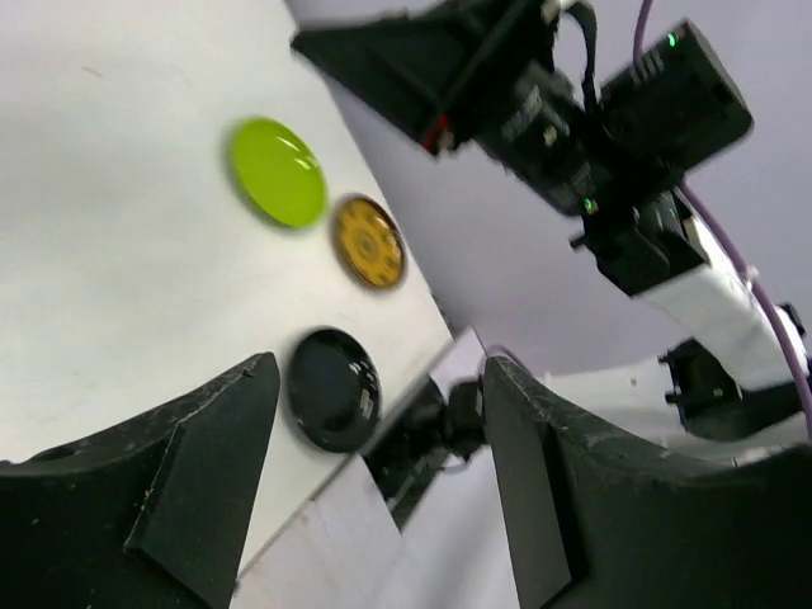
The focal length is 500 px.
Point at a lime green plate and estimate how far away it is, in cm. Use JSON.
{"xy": [277, 170], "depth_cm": 63.9}
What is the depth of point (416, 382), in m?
0.746
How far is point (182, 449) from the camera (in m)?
0.087
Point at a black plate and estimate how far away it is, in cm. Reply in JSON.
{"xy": [334, 386], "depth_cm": 59.8}
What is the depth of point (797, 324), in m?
0.445
